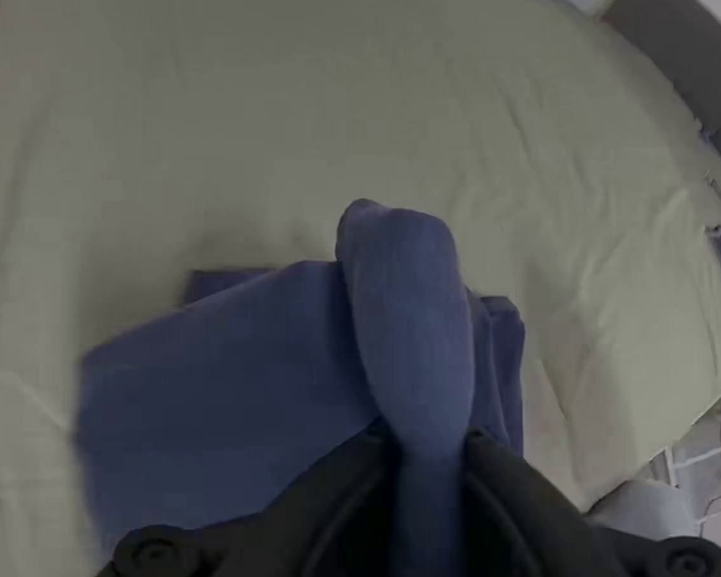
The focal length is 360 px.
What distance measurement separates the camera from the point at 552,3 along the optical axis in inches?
23.59

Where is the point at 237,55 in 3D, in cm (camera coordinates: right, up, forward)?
(-10.9, 18.5, 24.7)

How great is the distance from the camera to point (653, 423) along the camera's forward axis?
227 mm

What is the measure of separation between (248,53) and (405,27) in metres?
0.184

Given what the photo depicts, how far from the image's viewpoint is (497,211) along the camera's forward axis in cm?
24.9

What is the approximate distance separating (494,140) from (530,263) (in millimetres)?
120

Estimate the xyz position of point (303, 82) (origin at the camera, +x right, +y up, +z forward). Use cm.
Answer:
(-5.0, 15.7, 25.1)

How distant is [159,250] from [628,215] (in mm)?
414

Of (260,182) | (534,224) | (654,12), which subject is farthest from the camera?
(654,12)

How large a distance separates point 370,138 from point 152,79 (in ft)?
0.581

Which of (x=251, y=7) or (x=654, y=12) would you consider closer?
(x=251, y=7)

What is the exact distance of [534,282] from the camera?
237 millimetres

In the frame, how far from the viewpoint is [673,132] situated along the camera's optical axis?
1.451 ft

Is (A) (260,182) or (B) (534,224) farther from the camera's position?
(B) (534,224)

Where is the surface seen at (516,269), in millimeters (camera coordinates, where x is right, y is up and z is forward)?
(109, 13, 236)

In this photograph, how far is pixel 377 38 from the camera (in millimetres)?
303

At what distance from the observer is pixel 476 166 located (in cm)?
26.2

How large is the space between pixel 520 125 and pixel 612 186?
0.420 feet

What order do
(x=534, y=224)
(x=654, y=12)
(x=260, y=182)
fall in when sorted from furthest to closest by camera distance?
(x=654, y=12), (x=534, y=224), (x=260, y=182)

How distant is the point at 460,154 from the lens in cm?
26.2

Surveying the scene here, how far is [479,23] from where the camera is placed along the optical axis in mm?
387

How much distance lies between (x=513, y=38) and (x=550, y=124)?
19.3 centimetres
